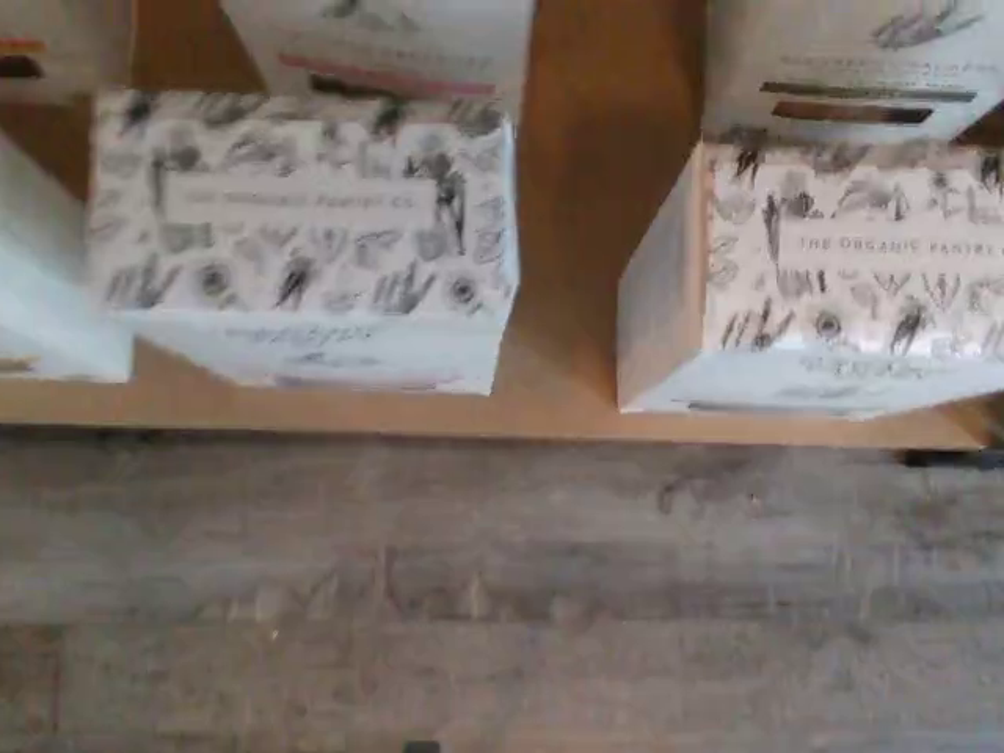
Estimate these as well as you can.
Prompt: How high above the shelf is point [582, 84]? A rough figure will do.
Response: It's 0 mm up.

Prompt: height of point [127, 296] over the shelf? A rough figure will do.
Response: It's 180 mm up.

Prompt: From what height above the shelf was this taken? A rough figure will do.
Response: The camera is at 446 mm.

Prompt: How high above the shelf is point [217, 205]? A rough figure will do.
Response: It's 184 mm up.

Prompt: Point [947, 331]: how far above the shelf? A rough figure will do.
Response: It's 184 mm up.

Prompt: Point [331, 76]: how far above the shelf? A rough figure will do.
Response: Its height is 57 mm.

